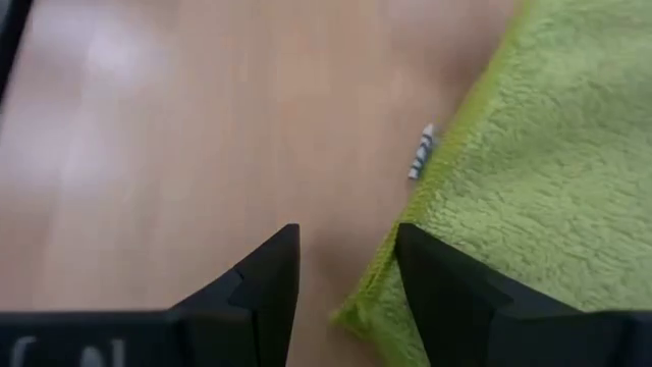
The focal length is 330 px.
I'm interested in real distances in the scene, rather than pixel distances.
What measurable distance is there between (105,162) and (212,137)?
1.88 inches

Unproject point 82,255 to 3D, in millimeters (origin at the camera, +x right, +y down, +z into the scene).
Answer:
(-96, 28, 128)

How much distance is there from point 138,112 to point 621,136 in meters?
0.182

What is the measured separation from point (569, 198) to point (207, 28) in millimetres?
156

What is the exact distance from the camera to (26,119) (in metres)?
0.146

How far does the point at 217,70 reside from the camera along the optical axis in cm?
13.9

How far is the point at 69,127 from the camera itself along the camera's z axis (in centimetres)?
14.2

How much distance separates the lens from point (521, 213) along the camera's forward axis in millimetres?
105

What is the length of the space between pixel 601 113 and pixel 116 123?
0.605ft

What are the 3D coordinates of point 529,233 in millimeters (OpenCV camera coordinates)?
(64, 15, 103)

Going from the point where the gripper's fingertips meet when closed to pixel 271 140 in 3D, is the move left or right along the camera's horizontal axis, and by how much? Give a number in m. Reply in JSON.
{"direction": "left", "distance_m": 0.032}

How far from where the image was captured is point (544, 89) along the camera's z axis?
111mm

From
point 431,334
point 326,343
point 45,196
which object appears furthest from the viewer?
point 45,196

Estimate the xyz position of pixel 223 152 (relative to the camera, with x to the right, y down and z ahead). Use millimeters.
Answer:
(-40, -13, 129)

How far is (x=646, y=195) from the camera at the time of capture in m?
0.102

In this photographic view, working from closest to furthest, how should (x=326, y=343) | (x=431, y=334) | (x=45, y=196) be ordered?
1. (x=431, y=334)
2. (x=326, y=343)
3. (x=45, y=196)

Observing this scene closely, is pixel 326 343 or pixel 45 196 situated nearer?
pixel 326 343

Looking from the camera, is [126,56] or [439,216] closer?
[439,216]

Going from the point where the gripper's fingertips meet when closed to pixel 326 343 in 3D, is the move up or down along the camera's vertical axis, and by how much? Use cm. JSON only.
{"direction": "down", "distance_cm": 3.2}

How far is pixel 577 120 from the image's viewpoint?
0.110m

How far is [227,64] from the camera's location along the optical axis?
139 mm

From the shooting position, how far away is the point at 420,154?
0.115 m

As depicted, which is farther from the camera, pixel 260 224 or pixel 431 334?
pixel 260 224

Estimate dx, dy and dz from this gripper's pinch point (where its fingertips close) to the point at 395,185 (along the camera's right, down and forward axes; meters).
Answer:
(0.014, -0.018, 0.006)

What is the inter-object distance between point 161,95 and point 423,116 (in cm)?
10.9

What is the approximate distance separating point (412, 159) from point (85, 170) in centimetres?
13.3

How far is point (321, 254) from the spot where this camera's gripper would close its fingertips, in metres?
0.014
